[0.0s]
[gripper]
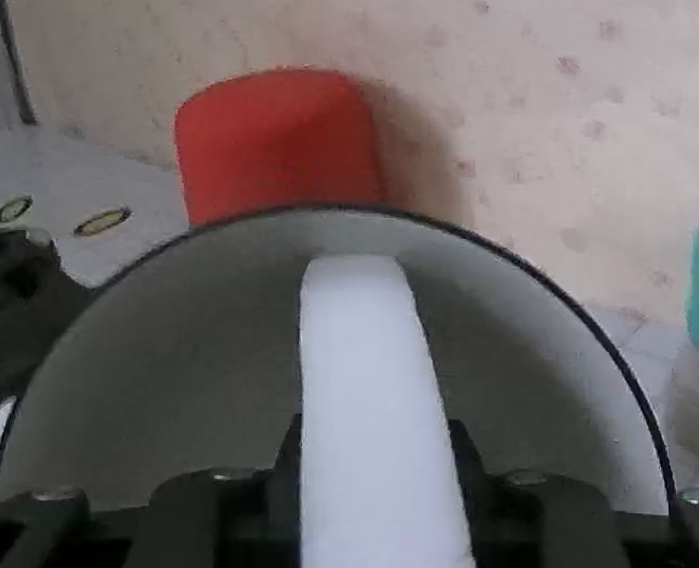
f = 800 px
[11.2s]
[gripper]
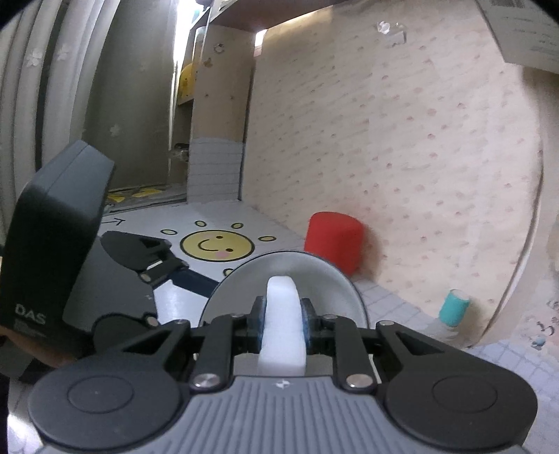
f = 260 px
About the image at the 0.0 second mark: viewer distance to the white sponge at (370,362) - 10.2 cm.
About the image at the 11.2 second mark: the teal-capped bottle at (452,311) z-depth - 20.4 cm.
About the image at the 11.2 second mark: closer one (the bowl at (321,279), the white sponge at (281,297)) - The white sponge.
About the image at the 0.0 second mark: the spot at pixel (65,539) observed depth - 7.5 cm.
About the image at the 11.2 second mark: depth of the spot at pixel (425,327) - 25.0 cm.
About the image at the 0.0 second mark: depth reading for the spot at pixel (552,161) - 26.9 cm.
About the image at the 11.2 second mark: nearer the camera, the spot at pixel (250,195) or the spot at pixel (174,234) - The spot at pixel (174,234).
